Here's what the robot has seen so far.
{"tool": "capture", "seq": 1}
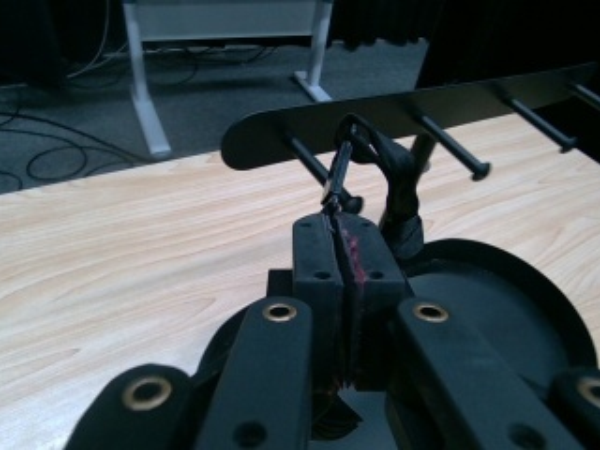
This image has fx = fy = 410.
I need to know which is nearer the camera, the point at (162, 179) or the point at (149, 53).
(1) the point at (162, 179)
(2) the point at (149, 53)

1

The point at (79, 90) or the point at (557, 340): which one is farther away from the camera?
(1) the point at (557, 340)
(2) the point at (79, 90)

2

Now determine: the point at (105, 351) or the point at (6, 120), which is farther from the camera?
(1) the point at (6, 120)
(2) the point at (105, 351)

1

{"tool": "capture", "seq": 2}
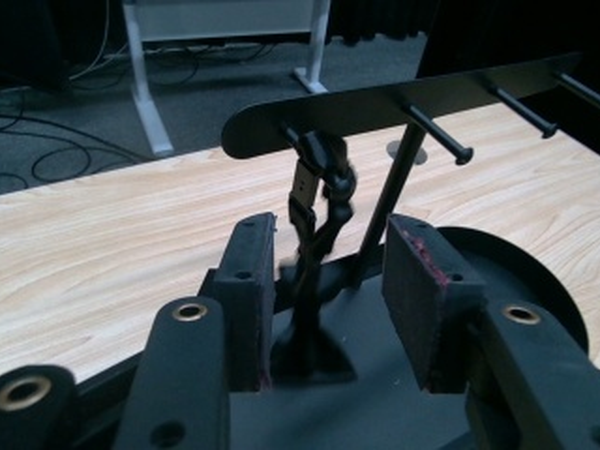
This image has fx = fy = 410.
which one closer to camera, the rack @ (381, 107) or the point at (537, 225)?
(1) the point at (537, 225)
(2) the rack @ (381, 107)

2

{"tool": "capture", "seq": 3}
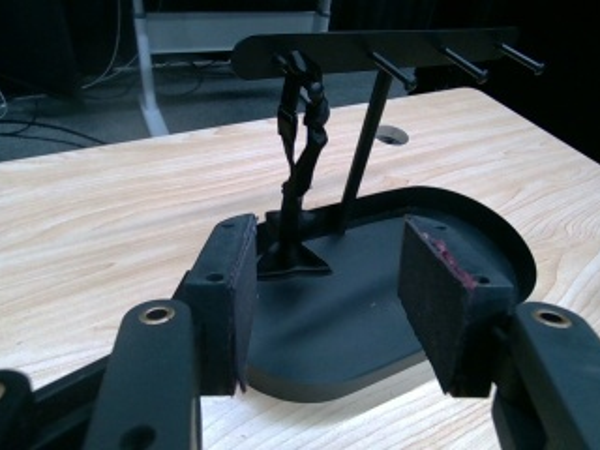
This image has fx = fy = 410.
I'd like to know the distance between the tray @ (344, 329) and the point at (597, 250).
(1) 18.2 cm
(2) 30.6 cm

2

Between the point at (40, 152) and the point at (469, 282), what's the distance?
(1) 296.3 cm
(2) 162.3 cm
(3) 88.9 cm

2

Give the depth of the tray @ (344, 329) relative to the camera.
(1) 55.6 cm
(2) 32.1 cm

2

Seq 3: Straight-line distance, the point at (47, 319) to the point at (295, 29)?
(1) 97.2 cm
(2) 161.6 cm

2

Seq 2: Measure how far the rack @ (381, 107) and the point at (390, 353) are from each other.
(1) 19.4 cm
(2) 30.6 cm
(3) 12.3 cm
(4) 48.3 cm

1

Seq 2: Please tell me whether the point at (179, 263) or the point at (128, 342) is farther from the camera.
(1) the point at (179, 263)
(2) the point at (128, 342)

1

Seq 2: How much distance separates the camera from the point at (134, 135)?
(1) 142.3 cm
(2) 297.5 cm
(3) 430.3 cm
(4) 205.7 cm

1

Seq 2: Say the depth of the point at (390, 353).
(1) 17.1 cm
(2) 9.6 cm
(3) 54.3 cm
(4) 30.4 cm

4

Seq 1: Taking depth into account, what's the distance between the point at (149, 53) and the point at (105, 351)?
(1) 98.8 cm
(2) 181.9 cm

2

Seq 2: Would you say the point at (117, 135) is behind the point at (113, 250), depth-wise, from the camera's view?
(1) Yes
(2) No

1

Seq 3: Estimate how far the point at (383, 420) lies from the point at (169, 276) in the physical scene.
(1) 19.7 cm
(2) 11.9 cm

1

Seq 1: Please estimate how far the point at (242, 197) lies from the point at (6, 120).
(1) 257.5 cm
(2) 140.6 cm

2

